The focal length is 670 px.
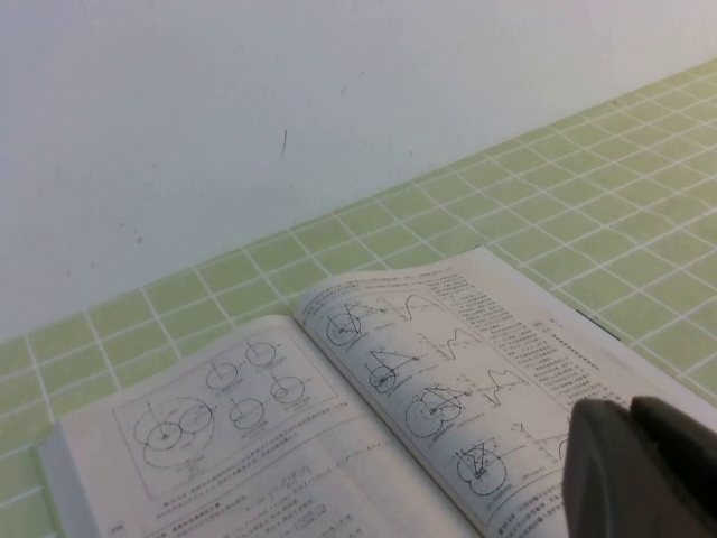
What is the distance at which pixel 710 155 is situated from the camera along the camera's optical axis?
2.319 feet

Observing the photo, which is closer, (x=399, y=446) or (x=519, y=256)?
(x=399, y=446)

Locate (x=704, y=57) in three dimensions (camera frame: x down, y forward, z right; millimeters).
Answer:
(-297, 913, 470)

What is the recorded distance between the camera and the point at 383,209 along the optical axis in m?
0.682

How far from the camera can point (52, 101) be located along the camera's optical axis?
0.491 metres

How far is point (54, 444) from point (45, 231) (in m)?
0.174

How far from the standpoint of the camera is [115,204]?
55.7cm

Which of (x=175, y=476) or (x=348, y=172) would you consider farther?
(x=348, y=172)

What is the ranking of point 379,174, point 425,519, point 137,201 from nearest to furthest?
point 425,519 → point 137,201 → point 379,174

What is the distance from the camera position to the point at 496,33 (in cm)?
68.7

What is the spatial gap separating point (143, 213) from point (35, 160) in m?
0.097

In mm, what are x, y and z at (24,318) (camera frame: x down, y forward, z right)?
(33, 564, -272)

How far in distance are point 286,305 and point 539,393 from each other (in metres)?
0.227

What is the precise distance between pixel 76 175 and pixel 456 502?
0.372m

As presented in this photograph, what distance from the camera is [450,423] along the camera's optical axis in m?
0.405

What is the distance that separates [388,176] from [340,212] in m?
0.067

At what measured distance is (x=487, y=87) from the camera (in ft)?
2.362

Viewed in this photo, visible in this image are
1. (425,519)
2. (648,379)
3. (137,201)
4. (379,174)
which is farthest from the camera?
(379,174)

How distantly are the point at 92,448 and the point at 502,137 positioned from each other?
54.5 cm

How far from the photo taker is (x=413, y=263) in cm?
60.2

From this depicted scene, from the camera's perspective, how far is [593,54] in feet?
2.568

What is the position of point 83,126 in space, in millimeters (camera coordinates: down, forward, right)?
(-115, 512, -203)

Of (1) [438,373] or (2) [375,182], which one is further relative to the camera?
(2) [375,182]
